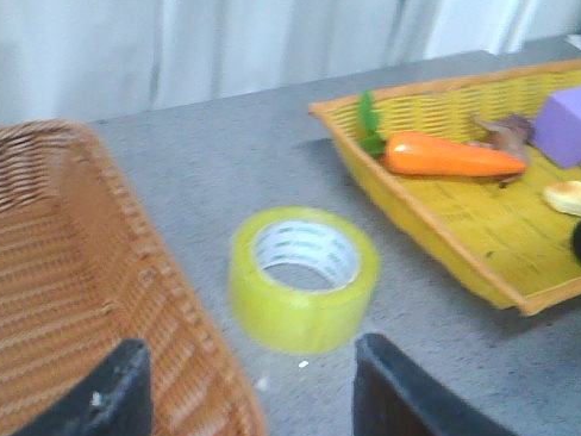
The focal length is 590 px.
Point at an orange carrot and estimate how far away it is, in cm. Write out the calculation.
Location: (413, 154)
Edge pixels: (385, 152), (510, 155)
Apparent span = √((510 − 385)² + (155 − 152)²) = 125 px
Real span ≈ 12.2 cm
Depth = focal length × real span / apparent span = 590 × 12.2 / 125 = 57.6 cm
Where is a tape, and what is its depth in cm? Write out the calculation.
Location: (294, 321)
Edge pixels: (230, 270), (371, 289)
Apparent span = √((371 − 230)² + (289 − 270)²) = 142 px
Real span ≈ 10.1 cm
Depth = focal length × real span / apparent span = 590 × 10.1 / 142 = 42.0 cm
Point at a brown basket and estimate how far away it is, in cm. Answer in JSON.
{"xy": [19, 259], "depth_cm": 43.8}
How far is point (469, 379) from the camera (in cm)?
42.3
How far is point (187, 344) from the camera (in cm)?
34.6
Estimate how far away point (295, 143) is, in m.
0.630
